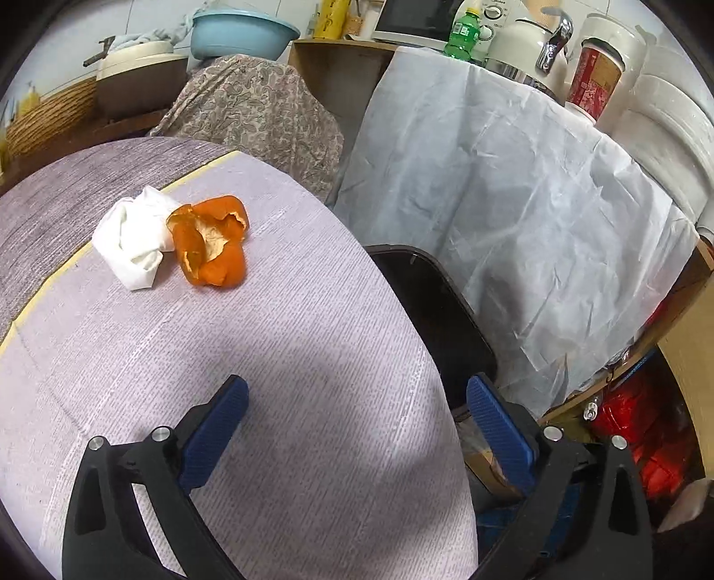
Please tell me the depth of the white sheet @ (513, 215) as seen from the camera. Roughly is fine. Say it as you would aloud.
Thirty-eight centimetres
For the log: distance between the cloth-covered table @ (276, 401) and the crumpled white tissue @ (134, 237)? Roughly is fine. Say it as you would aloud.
Twelve centimetres
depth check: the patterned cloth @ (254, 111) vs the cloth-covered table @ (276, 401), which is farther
The patterned cloth
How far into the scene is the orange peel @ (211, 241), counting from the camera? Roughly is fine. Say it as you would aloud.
Fourteen centimetres
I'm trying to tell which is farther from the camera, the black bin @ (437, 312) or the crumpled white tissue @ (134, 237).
The black bin
